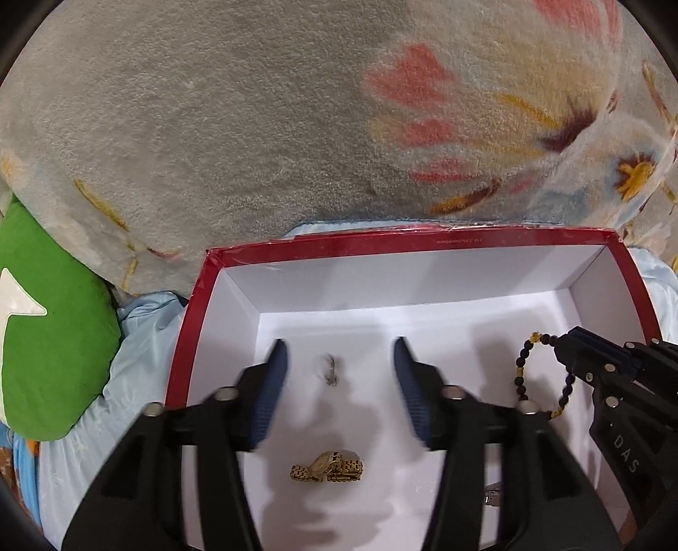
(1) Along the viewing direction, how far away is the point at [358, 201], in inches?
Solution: 7.2in
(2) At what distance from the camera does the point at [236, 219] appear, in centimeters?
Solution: 19.1cm
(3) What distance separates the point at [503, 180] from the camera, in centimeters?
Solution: 15.2cm
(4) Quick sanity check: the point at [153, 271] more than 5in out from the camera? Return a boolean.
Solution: true
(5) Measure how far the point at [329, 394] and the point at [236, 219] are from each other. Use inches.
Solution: 6.0in
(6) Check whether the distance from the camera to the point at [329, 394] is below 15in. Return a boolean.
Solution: true
